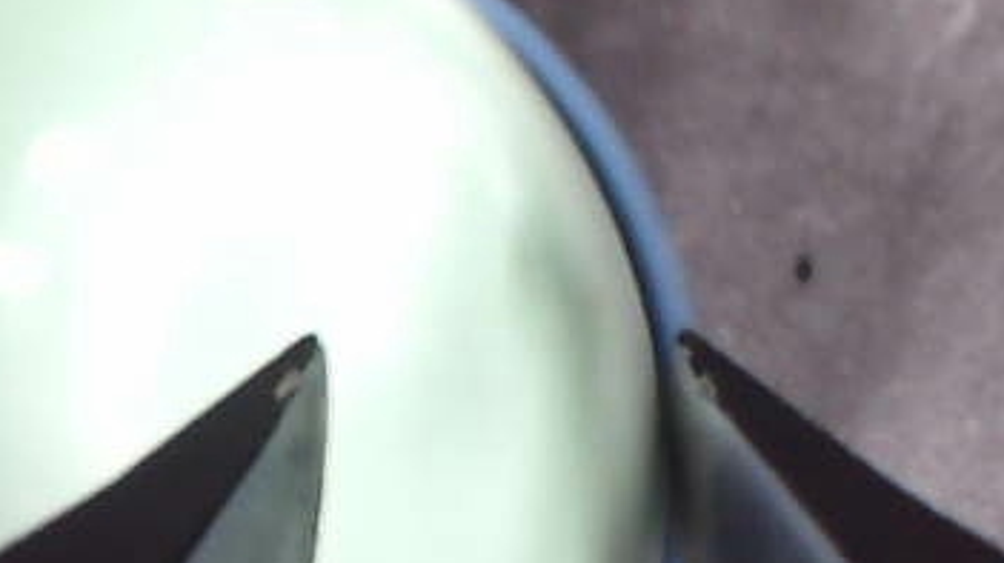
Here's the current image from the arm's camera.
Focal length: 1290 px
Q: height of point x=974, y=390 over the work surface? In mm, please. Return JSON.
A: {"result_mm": 0}
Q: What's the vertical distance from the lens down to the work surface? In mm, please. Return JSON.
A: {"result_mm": 200}
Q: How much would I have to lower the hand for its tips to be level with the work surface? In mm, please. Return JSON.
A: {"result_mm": 68}
